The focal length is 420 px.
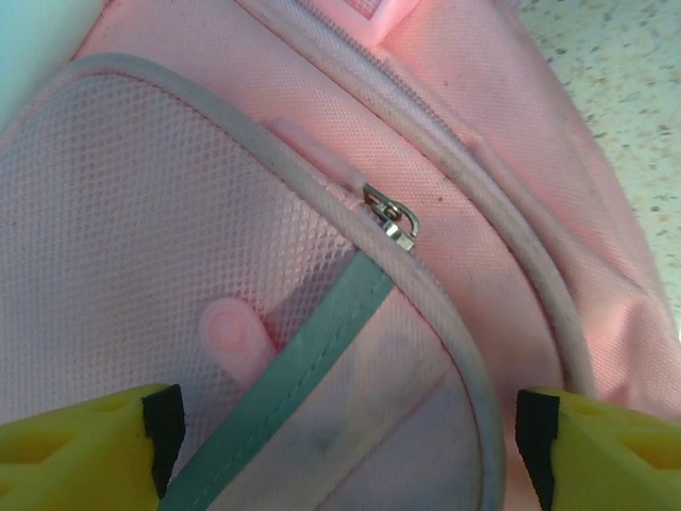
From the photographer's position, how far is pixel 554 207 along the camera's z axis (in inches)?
4.16

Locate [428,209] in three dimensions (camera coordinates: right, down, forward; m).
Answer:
(0.021, -0.011, 0.100)

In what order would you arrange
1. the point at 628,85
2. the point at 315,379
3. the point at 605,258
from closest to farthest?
the point at 315,379, the point at 605,258, the point at 628,85

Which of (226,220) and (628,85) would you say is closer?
(226,220)

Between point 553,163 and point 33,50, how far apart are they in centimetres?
14.0

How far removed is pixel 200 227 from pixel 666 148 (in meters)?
0.164

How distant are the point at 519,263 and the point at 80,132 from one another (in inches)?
4.25

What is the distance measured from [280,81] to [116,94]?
0.125ft

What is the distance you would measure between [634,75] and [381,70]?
110 mm

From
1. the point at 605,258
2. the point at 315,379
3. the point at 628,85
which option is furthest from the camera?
the point at 628,85

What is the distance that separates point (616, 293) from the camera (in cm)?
9.8

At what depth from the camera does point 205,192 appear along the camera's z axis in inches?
3.49

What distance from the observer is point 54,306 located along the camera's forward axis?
9.9 cm

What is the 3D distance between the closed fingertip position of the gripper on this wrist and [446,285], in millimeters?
36

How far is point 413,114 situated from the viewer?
10.2 centimetres

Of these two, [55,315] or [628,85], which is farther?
[628,85]

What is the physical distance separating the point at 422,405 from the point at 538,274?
0.040 m

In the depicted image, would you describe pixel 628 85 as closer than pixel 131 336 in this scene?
No

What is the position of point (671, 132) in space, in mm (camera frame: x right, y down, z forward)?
(120, -44, 149)

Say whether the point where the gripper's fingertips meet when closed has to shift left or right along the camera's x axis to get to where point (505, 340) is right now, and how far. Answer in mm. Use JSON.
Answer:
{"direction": "right", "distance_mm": 37}

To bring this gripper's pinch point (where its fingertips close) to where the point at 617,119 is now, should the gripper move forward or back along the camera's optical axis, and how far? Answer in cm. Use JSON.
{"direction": "forward", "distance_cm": 5.9}

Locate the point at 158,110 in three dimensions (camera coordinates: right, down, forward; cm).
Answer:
(-4.1, -3.2, 9.1)

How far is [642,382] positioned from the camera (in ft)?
0.315

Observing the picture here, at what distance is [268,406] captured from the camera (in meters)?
0.084

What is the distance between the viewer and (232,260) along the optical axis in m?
0.087

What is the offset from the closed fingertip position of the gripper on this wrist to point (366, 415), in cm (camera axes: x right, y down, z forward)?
(0.4, -0.1, -0.8)

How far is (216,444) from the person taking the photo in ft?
0.283
